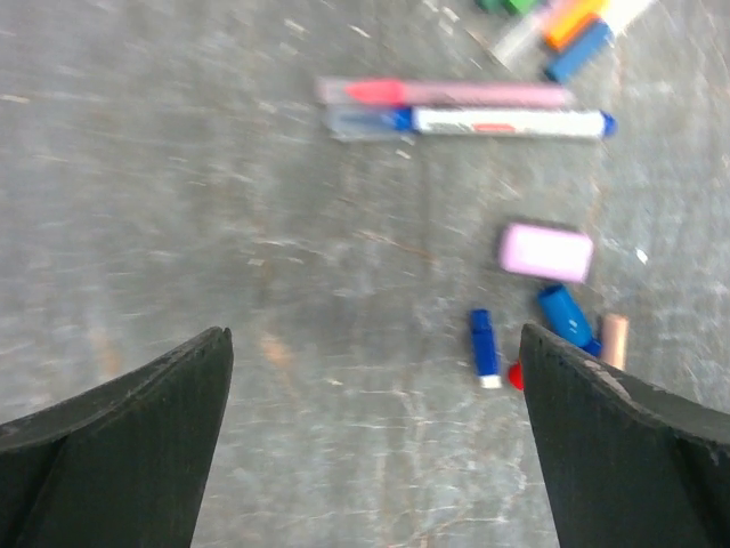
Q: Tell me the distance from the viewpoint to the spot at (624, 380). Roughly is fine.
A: about 0.10 metres
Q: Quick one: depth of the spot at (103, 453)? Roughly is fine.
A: about 0.08 metres
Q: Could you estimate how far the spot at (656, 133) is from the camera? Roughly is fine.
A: about 0.23 metres
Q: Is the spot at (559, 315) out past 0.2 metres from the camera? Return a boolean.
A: true
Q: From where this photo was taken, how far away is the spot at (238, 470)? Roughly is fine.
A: about 0.29 metres
